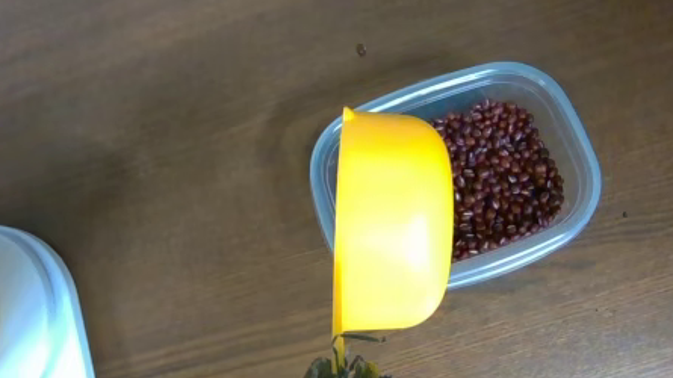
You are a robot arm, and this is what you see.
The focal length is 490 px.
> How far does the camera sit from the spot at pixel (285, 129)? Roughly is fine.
About 0.39 m.
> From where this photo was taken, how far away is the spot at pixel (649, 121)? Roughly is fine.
It's roughly 0.35 m from the lens.
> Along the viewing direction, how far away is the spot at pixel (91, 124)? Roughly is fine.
0.41 m from the camera.
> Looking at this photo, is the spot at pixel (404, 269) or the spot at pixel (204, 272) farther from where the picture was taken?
The spot at pixel (204, 272) is farther.
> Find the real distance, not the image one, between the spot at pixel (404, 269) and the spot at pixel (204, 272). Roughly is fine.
About 0.30 m apart.
